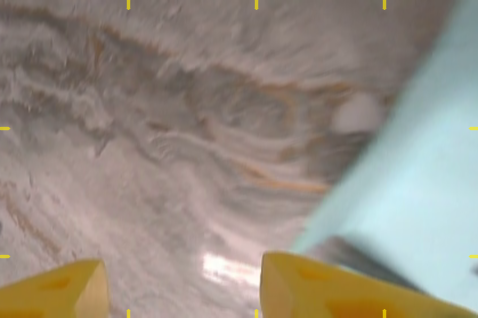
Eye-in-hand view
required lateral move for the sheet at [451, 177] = Right
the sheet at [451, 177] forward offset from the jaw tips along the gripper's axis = 0.065m
